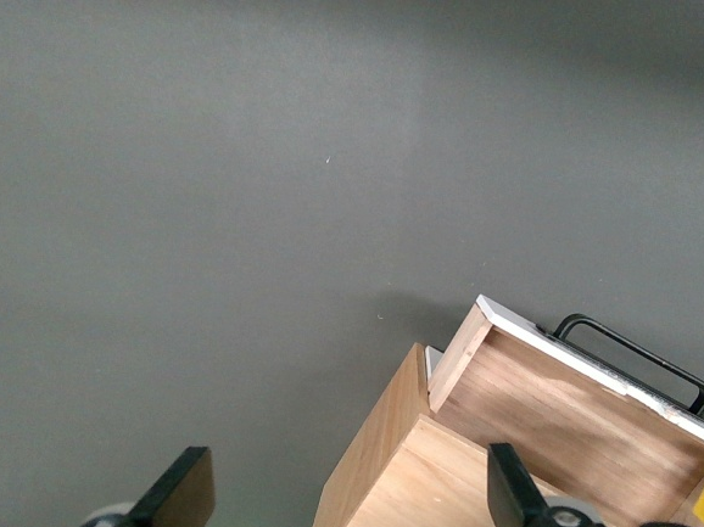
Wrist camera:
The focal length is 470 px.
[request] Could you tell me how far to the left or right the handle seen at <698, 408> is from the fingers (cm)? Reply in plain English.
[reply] Approximately 32.3 cm to the right.
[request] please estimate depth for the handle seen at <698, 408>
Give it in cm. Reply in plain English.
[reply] 46.2 cm from the camera.
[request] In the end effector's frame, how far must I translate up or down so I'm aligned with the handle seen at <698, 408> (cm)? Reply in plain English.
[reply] Move the gripper 7.3 cm down.
